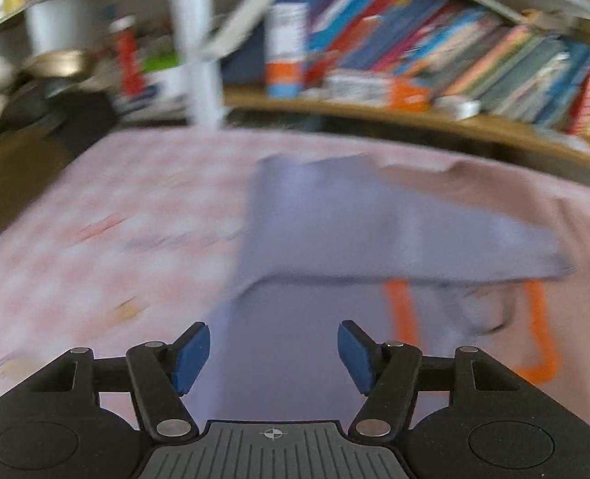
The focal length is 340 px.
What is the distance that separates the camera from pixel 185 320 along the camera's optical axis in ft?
0.77

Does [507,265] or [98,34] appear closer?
[507,265]

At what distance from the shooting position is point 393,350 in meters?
0.10

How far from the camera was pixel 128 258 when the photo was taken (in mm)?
282

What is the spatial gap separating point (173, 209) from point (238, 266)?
0.378 ft

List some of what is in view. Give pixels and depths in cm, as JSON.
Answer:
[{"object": "sweater", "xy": [365, 224], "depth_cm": 29.5}]

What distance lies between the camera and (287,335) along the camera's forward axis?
0.711 ft

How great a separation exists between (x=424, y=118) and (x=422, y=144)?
0.17m

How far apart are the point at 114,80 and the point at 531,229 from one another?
29.32 inches

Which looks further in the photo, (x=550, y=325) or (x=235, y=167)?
(x=235, y=167)

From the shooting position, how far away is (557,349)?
0.637 ft

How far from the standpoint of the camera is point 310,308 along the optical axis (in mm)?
233

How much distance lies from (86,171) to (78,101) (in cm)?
17.7

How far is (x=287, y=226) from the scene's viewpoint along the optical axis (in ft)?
0.95

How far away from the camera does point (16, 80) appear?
38.9 centimetres

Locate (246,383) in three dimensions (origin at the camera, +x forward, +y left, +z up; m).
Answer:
(0.189, 0.028, -0.086)

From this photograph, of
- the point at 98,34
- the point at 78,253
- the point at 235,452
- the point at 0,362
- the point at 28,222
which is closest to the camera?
the point at 235,452

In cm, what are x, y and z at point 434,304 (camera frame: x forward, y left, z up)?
(23.2, -10.3, -4.7)
